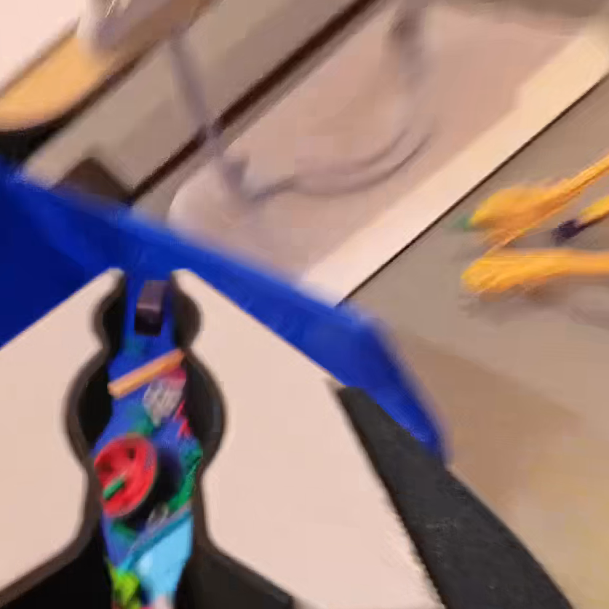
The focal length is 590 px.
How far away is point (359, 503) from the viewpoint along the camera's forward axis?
0.256 ft

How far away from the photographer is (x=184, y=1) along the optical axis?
0.229 metres

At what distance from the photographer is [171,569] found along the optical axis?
0.246 m

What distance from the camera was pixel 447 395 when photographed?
0.892 ft
